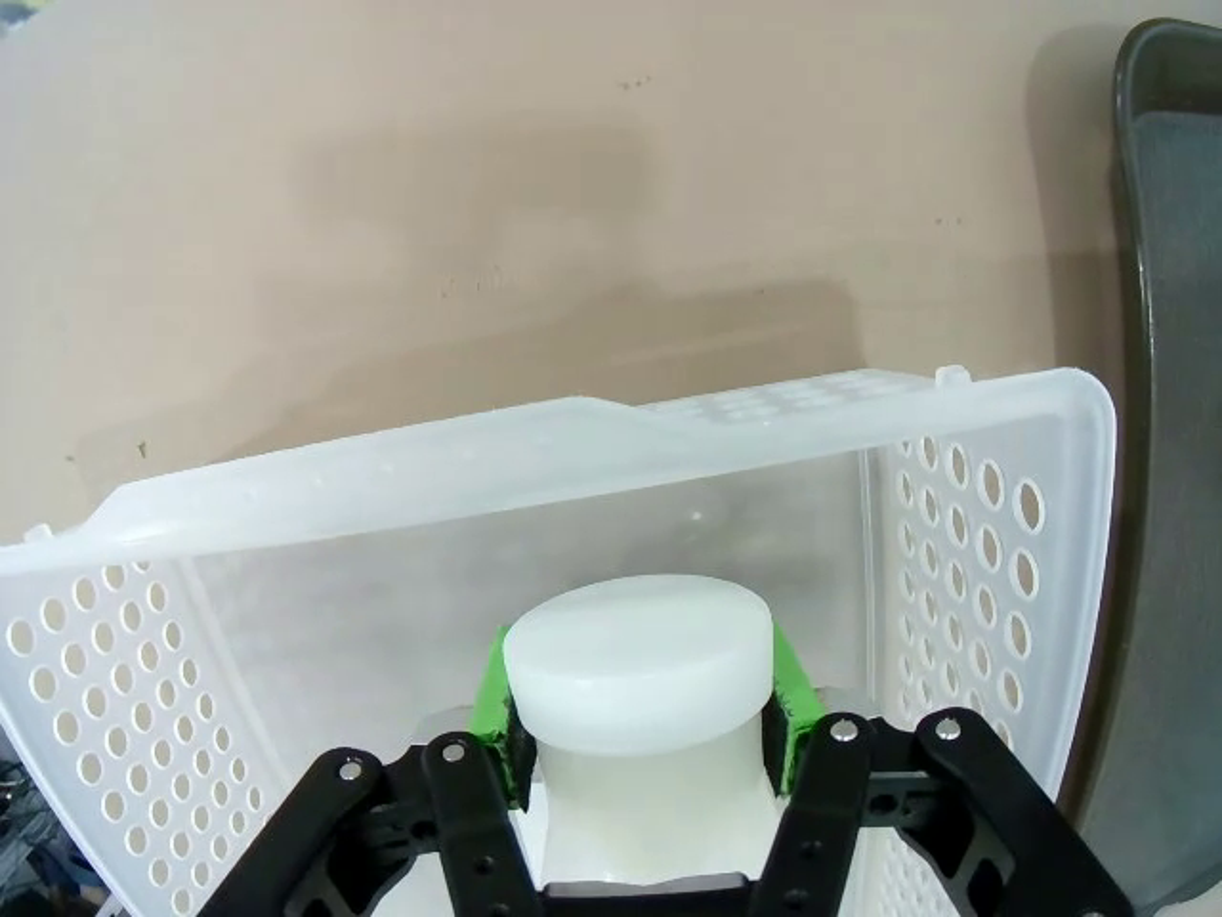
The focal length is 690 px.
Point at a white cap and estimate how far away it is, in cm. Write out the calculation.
Location: (638, 663)
Edge pixels: (508, 679), (772, 652)
Span in the image = sqrt((772 - 508)**2 + (679 - 652)**2) = 265 px
Real span ~ 4.8 cm
Distance = focal length * real span / span in the image = 690 * 4.8 / 265 = 12.5 cm
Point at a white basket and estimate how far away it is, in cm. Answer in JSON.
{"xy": [249, 616], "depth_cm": 17.2}
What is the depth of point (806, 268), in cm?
14.4
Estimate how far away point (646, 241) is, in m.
0.143
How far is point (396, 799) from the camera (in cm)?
9.5
